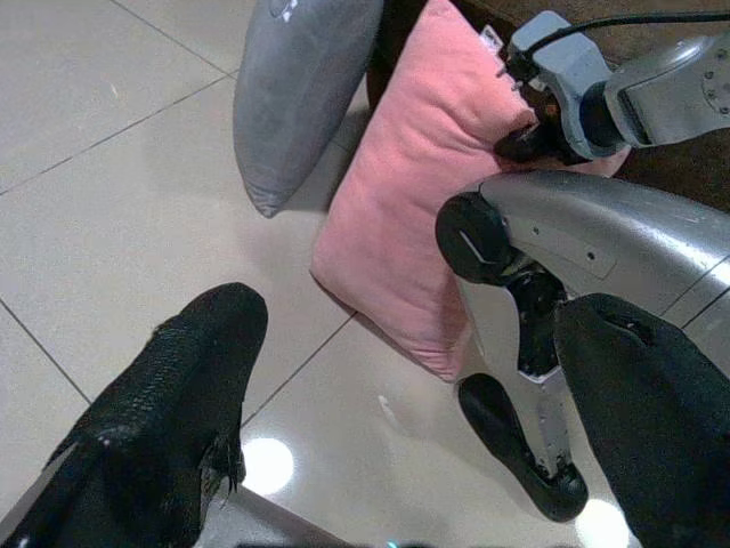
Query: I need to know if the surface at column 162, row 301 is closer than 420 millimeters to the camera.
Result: no
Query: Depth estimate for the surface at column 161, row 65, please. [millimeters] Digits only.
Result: 960
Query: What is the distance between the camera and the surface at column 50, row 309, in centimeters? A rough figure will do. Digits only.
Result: 66
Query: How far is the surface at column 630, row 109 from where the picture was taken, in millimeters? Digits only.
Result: 320
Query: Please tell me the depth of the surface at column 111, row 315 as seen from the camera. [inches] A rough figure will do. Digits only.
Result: 26
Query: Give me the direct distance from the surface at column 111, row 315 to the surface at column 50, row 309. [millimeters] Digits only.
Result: 84
